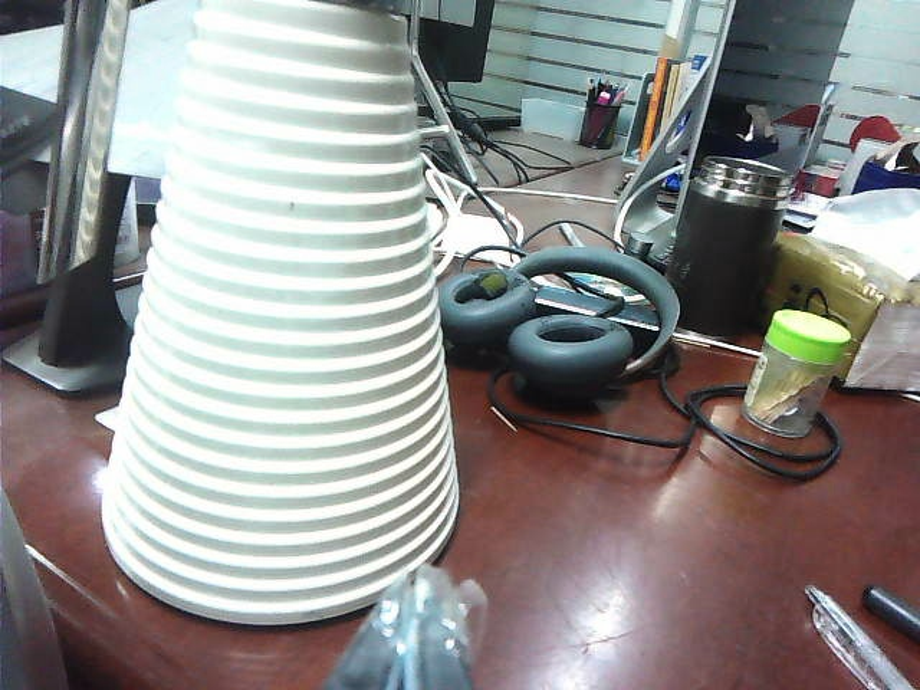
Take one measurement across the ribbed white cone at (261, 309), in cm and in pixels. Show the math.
Real size ≈ 12.1 cm
Edges: (143, 288), (440, 342)
Size in the image = √((440 - 143)² + (342 - 288)²) = 302 px
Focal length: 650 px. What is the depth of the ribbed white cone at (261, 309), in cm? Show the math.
Depth = focal length × real size / size in the image = 650 × 12.1 / 302 = 26.0 cm
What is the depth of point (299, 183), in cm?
22.6
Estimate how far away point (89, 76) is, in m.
0.27
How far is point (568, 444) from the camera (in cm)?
42.3
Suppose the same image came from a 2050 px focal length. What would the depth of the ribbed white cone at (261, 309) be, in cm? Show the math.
Depth = focal length × real size / size in the image = 2050 × 12.1 / 302 = 82.1 cm
